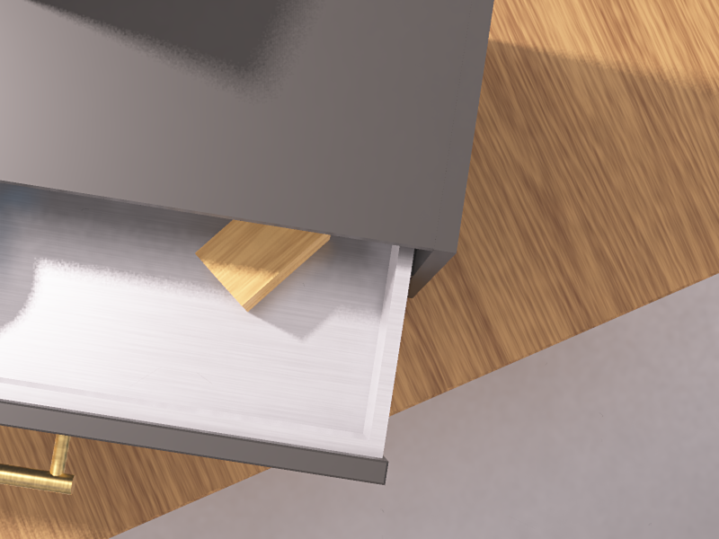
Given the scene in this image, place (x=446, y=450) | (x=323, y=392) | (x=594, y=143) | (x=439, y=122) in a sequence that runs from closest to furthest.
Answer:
(x=439, y=122)
(x=323, y=392)
(x=594, y=143)
(x=446, y=450)

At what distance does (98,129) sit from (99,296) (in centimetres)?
16.9

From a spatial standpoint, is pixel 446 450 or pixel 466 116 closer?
pixel 466 116

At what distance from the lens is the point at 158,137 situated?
2.141 feet

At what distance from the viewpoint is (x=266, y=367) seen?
79.3cm

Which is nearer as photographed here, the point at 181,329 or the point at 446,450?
the point at 181,329

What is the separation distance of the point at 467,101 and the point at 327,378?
0.707ft

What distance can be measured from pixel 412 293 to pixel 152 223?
8.27 inches

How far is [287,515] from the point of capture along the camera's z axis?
156.5 cm

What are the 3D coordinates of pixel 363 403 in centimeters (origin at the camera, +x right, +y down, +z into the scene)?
(0.2, 8.1, 79.3)

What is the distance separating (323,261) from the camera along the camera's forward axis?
800 millimetres

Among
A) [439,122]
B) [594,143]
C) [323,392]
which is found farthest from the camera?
[594,143]

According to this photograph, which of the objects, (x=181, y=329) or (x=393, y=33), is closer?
(x=393, y=33)

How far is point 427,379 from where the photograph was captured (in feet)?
3.158

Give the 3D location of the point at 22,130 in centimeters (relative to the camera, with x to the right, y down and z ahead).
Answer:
(-16.8, -6.9, 65.1)

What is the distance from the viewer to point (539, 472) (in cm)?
157.8

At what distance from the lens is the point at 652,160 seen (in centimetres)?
98.3

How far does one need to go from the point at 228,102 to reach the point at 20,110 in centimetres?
10.4

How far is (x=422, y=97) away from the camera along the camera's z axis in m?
0.658

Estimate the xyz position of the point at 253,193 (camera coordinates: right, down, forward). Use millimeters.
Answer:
(-53, -38, 651)

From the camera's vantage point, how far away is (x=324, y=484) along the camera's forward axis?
5.150ft

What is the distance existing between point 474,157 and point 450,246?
338 mm

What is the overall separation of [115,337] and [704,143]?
47.0 centimetres
